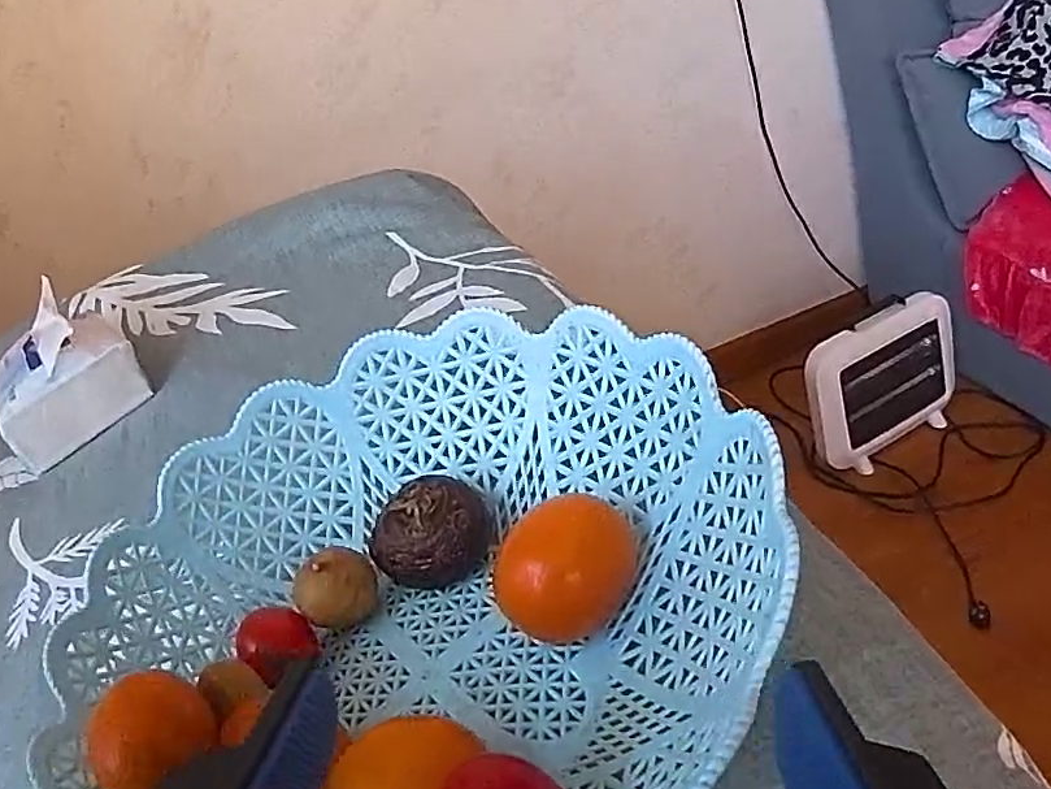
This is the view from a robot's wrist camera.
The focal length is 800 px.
Prompt: To get to the dark purple fruit at x=429, y=540, what vertical direction in the photo does the small heater need to move in?
Response: Down.

Prompt: Which direction must the small heater be moved, horizontally, to be centred in the photograph?
Response: Left.

Prompt: Using the wrist camera's axes, express the position of the dark purple fruit at x=429, y=540 relative to the orange at x=567, y=563 as left/right, up/down and forward/back distances. Answer in meters. Round it.
Response: 0.04 m left; 0.00 m up; 0.04 m forward.

Prompt: Down or up in the picture: which way must the orange at x=567, y=563 go to end up at the light blue lattice basket at x=638, y=715?
Response: Down.

